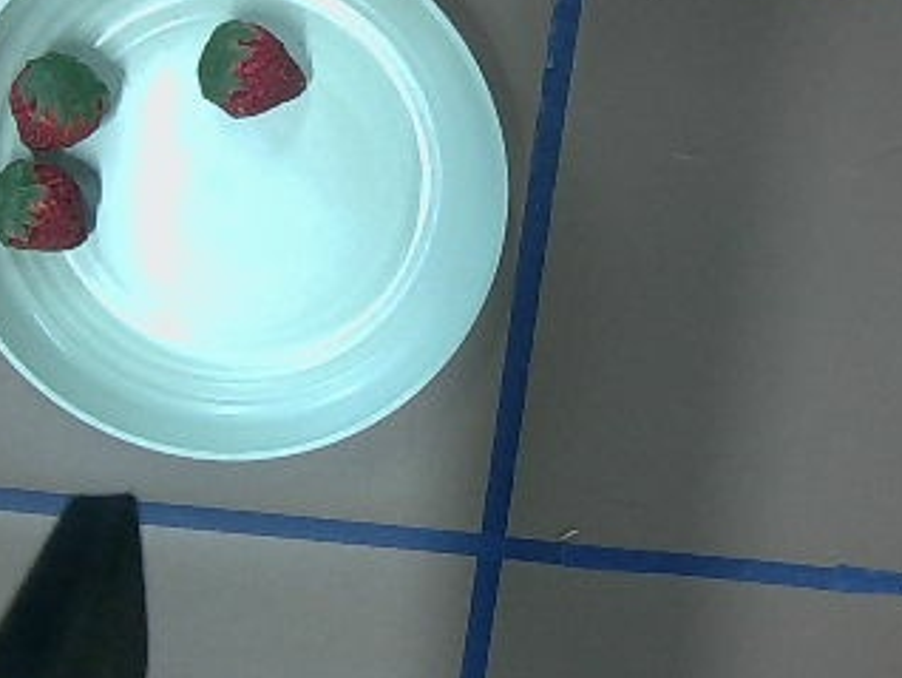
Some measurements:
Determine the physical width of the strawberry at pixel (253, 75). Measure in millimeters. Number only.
31

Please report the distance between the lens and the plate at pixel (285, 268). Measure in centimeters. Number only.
48.4

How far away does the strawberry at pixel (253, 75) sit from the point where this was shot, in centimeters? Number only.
44.4

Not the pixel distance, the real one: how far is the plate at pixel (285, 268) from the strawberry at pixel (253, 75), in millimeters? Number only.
78

